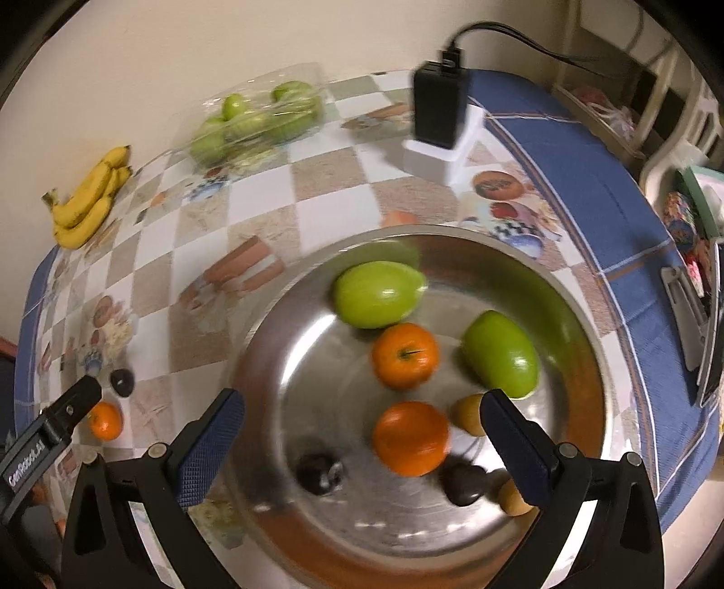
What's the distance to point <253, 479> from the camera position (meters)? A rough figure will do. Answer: 0.13m
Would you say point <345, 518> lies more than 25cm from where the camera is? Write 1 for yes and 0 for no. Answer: 0
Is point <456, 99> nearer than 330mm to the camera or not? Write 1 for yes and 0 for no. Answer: 1
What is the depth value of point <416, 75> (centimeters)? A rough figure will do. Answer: 14cm
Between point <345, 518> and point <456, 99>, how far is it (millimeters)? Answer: 281mm
